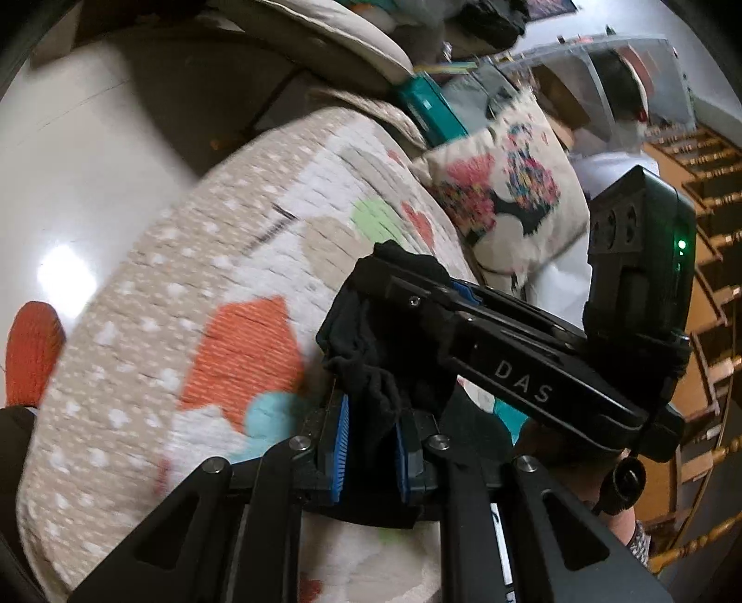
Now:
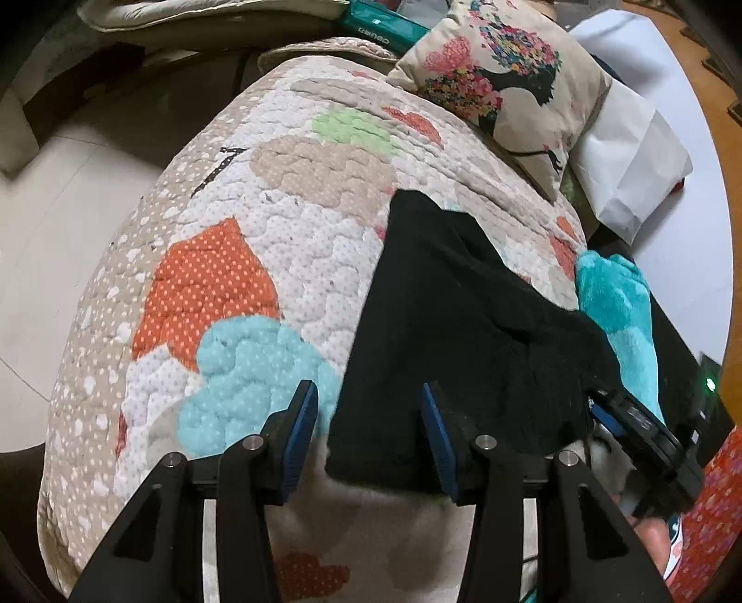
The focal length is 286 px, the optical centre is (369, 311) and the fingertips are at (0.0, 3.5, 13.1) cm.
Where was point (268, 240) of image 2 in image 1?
[308, 329]
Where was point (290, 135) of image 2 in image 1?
[334, 218]
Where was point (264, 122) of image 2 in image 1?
[315, 190]
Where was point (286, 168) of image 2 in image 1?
[327, 256]
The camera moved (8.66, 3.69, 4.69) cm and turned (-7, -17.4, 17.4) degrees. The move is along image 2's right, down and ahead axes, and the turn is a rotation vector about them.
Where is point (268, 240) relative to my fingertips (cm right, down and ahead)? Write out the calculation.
Match in image 1: (308, 329)
Lens distortion: small
Without the rotation = (308, 329) rotated by (7, 17.4, -17.4) degrees = (397, 298)
Disparity in x = 397 - 268 = 129 px
Pixels from centre = 397 - 369 = 28 px
Depth = (focal length * move right - pixels from centre * move ahead) / disparity = (286 * 8.66 - 28 * 4.69) / 129 = (2476.76 - 131.32) / 129 = 2345.44 / 129 = 18.2 cm
Right of the camera ≈ -6.9 cm
Down from the camera ≈ -4.9 cm
From the fingertips = (right, down, depth) - fingertips = (-6.9, -4.9, 18.2) - (0.0, 3.5, 13.1) = (-6.9, -8.4, 5.1) cm
Between the fingers? no
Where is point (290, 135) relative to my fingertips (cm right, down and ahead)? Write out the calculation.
Match in image 1: (334, 218)
Lens distortion: too large to triangulate
Estimated depth ≈ 21.8 cm
Right of the camera ≈ -7.3 cm
Down from the camera ≈ -16.1 cm
From the fingertips = (right, down, depth) - fingertips = (-7.3, -16.1, 21.8) - (0.0, 3.5, 13.1) = (-7.3, -19.6, 8.7) cm
Between the fingers? no
